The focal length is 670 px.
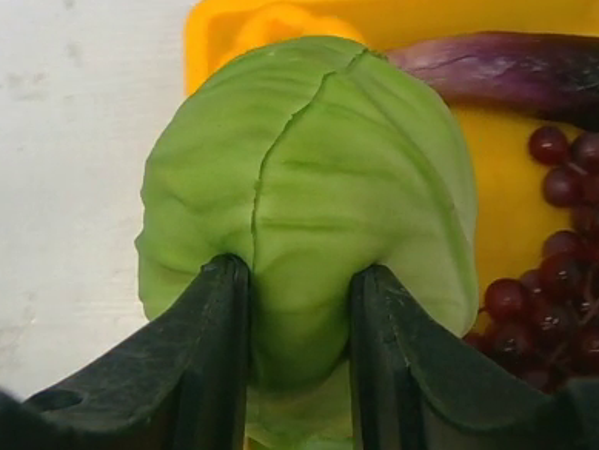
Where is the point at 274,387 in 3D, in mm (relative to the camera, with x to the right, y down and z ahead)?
(-5, 34, 143)

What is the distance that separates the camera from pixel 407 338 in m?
0.096

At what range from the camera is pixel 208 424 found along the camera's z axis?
8.6 centimetres

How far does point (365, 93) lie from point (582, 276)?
0.594 feet

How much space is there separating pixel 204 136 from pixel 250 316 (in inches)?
1.55

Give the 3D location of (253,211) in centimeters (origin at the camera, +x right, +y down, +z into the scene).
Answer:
(-0.9, -0.3, 13.3)

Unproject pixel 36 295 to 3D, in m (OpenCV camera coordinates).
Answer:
(-0.143, 0.038, 0.368)

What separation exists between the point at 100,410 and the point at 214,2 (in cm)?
27.8

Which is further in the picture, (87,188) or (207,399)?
(87,188)

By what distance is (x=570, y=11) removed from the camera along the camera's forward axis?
323 mm

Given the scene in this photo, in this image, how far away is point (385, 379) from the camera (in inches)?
3.37

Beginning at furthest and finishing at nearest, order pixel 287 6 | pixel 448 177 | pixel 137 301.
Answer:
pixel 137 301
pixel 287 6
pixel 448 177

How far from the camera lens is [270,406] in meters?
0.148

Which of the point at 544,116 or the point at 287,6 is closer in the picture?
the point at 287,6

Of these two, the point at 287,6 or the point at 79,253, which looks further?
the point at 79,253

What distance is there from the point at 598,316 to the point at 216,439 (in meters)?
0.238

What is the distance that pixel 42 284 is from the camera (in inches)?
14.52

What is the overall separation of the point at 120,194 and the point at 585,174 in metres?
0.245

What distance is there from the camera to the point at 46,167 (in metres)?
0.379

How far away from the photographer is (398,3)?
1.019 ft

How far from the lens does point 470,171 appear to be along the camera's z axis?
165mm

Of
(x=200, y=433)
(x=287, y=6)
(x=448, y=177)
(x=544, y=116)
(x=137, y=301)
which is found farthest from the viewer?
(x=137, y=301)
